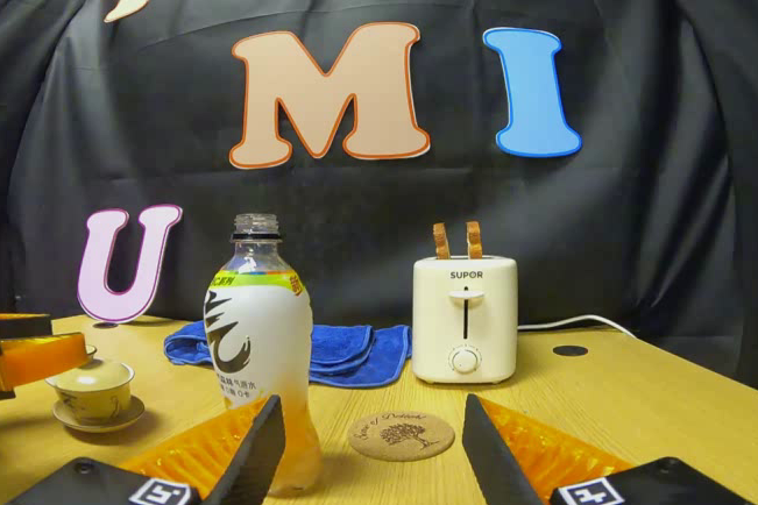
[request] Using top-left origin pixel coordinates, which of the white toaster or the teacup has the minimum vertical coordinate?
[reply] the white toaster
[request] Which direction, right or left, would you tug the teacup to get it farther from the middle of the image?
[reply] left
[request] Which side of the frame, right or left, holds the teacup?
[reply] left
